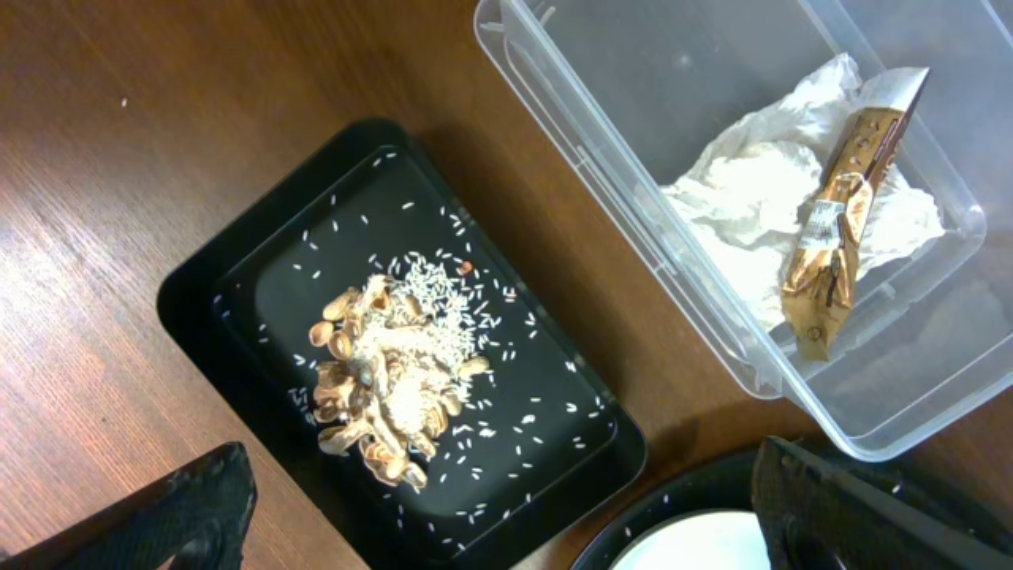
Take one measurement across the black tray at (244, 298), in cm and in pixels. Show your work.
Physical span ≈ 27.3 cm
Edge pixels: (260, 199), (545, 540)
Span in the image = √((545 - 260)² + (540 - 199)²) = 444 px
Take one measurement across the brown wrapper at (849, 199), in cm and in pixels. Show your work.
Physical span ≈ 16.8 cm
Edge pixels: (799, 351), (892, 71)
Span in the image = √((892 - 799)² + (351 - 71)²) = 295 px
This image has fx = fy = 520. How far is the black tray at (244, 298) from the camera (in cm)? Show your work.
Distance from the camera = focal length × physical span / span in the image = 520 × 27.3 / 444 = 32.0 cm
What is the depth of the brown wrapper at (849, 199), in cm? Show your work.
Distance from the camera = focal length × physical span / span in the image = 520 × 16.8 / 295 = 29.6 cm
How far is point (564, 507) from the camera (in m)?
0.333
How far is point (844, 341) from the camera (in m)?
0.340
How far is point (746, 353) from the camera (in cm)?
34.1
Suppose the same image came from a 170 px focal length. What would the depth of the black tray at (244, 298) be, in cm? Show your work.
Distance from the camera = focal length × physical span / span in the image = 170 × 27.3 / 444 = 10.5 cm
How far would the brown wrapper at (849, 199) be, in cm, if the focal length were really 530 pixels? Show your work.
Distance from the camera = focal length × physical span / span in the image = 530 × 16.8 / 295 = 30.2 cm
